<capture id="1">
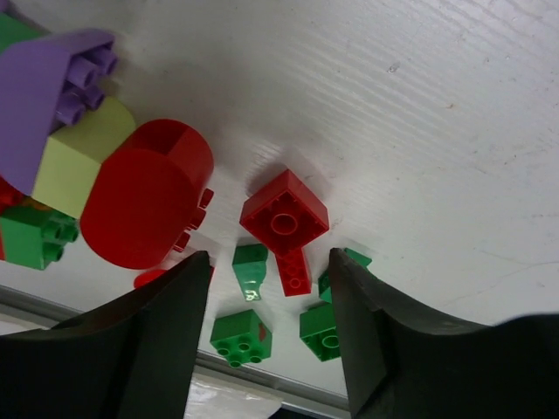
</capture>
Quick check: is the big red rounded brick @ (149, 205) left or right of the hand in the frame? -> left
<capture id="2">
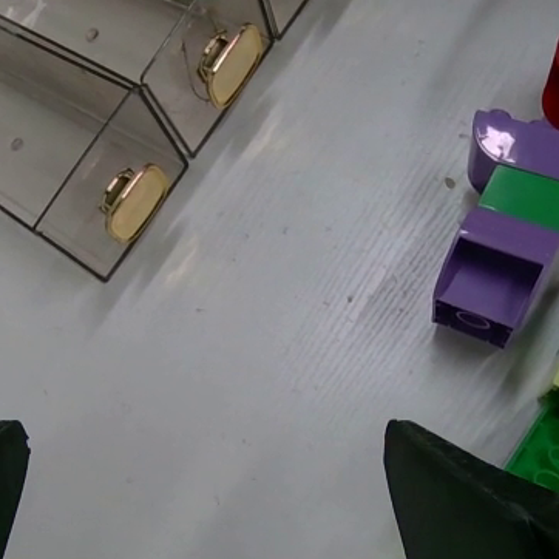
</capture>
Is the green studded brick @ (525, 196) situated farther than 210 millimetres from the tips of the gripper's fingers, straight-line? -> no
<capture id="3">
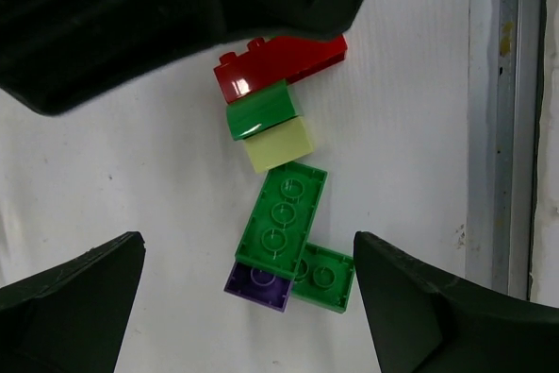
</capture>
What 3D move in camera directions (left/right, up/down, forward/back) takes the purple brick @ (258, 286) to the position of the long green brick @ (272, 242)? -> right: 7 millimetres, then up: 23 millimetres, then forward: 1 millimetre
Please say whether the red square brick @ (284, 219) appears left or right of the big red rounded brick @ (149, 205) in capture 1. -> right
